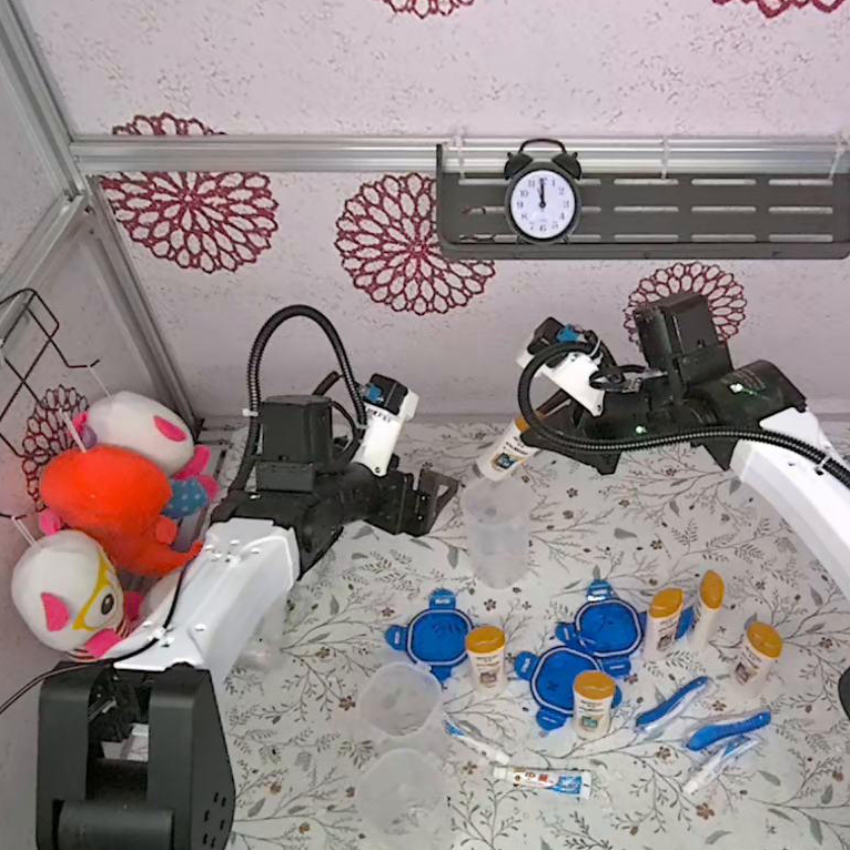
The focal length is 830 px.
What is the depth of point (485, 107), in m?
0.923
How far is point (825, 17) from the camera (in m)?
0.858
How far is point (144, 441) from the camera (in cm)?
96.8
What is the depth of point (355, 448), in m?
0.788
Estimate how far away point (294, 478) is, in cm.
70.7
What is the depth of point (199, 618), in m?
0.532
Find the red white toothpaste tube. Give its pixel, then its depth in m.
(562, 785), 0.876 m
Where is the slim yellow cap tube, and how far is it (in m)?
(711, 582), 0.919 m
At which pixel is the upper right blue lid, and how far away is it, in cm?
(607, 628), 101.6 cm
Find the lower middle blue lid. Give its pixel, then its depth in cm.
(554, 670), 97.1 cm
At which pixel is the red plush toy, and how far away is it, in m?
(105, 493), 0.903 m
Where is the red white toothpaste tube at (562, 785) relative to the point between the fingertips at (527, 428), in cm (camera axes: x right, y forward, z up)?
3.6, 2.9, -37.6
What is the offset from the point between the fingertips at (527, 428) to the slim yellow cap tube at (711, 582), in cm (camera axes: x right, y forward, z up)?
20.4, 7.2, -16.4
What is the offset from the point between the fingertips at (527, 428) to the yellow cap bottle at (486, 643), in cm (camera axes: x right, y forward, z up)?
-4.4, 2.2, -22.4
